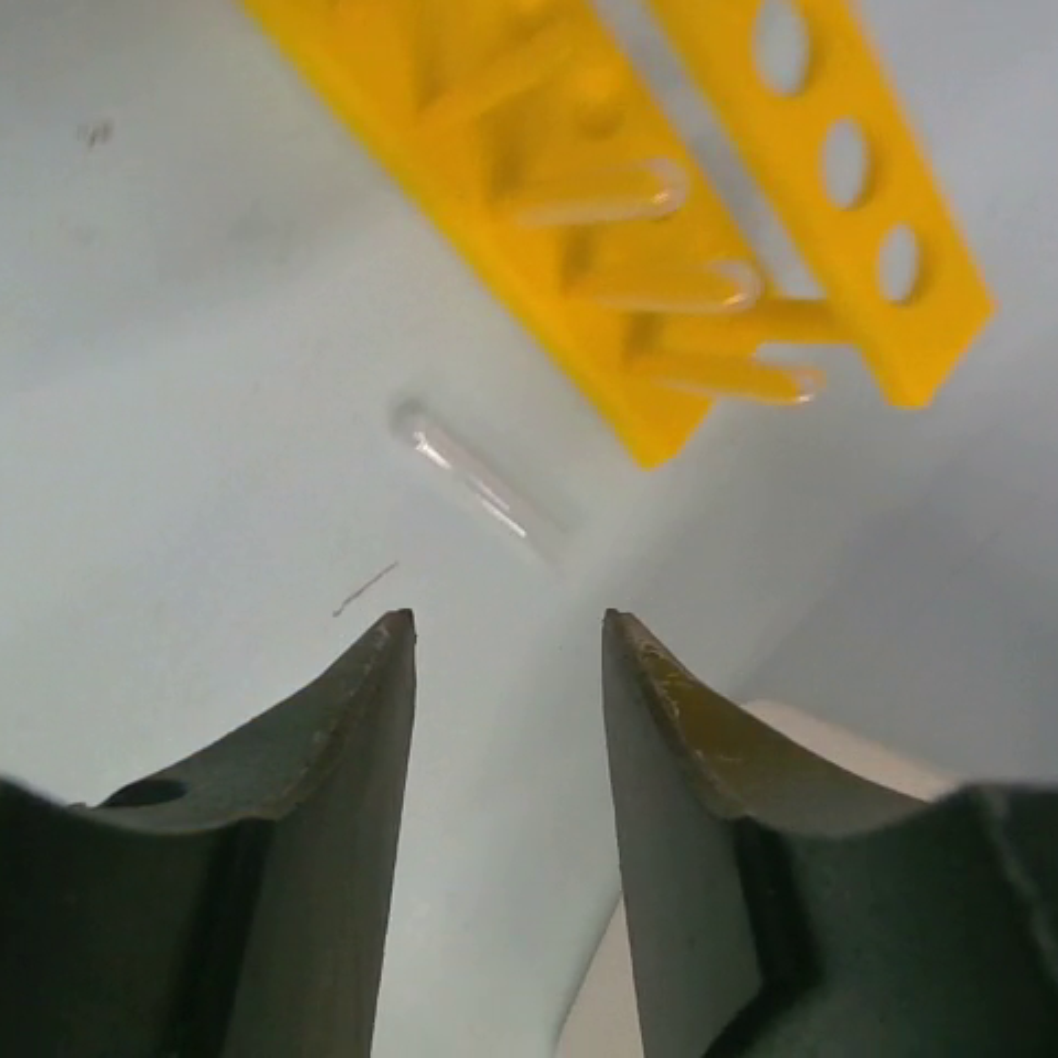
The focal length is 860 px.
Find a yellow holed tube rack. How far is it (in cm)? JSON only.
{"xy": [505, 111], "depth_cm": 23.5}
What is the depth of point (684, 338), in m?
0.278
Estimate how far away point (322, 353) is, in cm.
24.0
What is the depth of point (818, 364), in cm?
33.3
